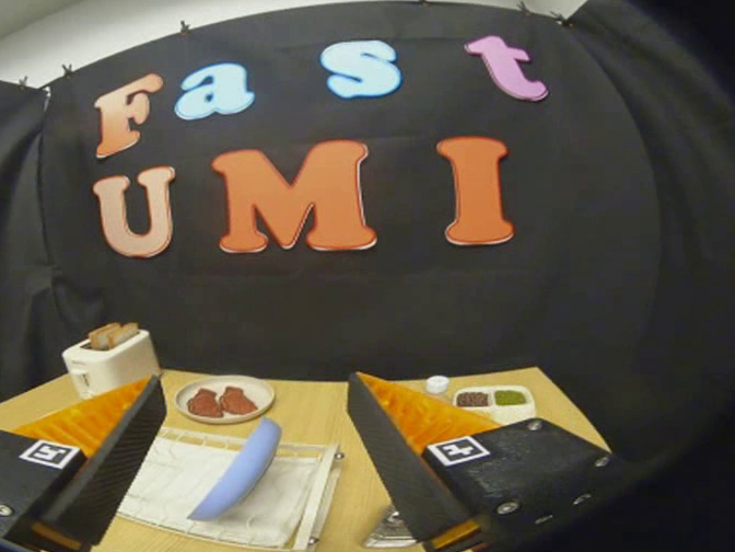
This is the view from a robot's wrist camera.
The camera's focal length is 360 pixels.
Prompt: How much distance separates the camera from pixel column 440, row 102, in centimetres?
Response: 66.0

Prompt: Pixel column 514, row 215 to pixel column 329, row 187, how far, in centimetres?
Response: 38.9

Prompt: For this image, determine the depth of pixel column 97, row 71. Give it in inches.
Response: 24.3

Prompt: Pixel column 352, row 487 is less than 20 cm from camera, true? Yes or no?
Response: No.

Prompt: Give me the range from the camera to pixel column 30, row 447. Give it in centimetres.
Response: 5.2

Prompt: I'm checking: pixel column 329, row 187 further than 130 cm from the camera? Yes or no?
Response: No.

